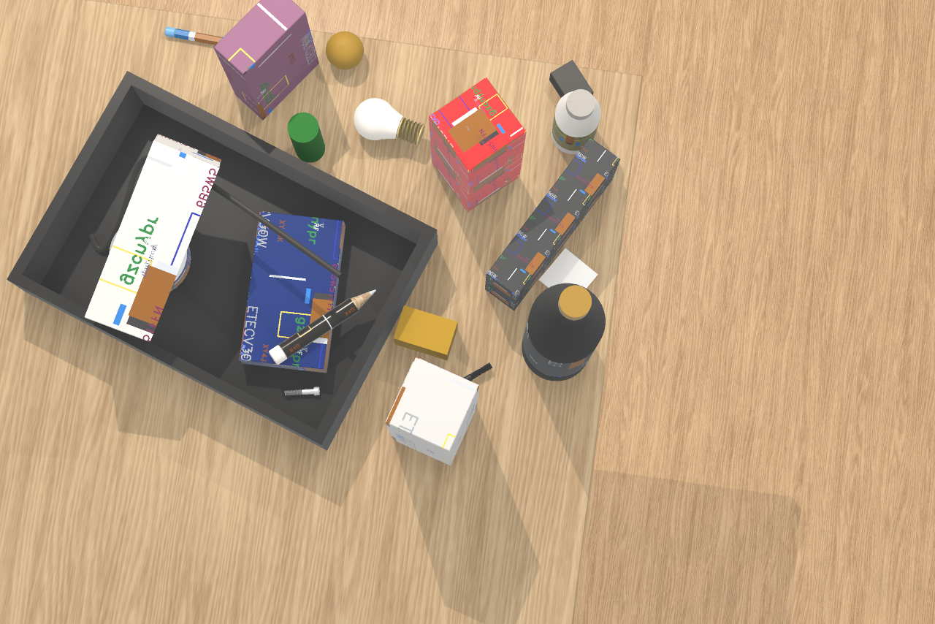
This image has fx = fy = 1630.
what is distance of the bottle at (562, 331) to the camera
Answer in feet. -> It's 5.1 ft away.
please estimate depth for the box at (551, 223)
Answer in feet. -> Looks like 5.7 ft.
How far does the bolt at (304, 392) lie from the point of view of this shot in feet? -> Depth: 5.8 ft.
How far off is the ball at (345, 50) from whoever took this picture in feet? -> Around 5.9 ft.
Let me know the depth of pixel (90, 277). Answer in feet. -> 5.9 ft or so.
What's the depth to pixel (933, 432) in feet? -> Around 8.6 ft.
